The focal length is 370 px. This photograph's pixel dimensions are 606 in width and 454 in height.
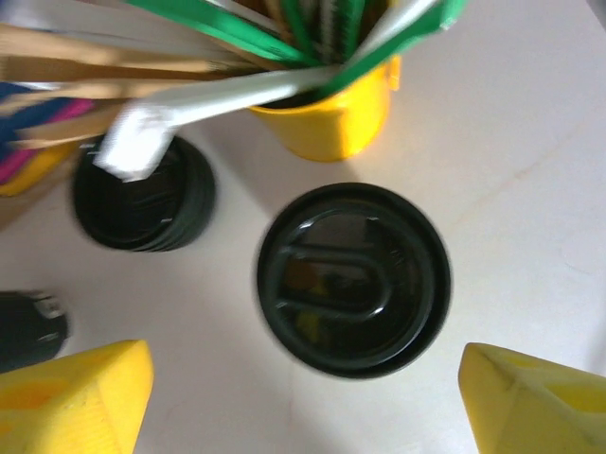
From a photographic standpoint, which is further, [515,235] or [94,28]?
[515,235]

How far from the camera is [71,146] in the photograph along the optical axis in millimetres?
301

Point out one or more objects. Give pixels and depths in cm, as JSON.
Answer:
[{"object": "coffee", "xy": [352, 280], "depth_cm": 16.3}]

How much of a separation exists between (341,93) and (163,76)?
76 mm

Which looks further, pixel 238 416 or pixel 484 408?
pixel 238 416

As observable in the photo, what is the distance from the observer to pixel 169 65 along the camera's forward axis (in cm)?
14.3

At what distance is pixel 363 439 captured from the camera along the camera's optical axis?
269mm

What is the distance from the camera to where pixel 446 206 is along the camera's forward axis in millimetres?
262

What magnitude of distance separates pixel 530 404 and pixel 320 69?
0.175 m

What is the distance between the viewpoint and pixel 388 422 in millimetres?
266

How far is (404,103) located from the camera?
27.1 centimetres

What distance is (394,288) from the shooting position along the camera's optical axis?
0.156 meters

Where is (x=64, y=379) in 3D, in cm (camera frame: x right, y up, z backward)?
(-4.6, -2.9, -7.1)

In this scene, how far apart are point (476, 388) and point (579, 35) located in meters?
0.273

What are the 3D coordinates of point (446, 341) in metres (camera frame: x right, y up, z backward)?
(0.102, -0.080, -0.259)

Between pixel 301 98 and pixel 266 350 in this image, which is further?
pixel 266 350

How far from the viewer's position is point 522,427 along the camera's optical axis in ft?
0.227

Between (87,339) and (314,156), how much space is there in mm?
255
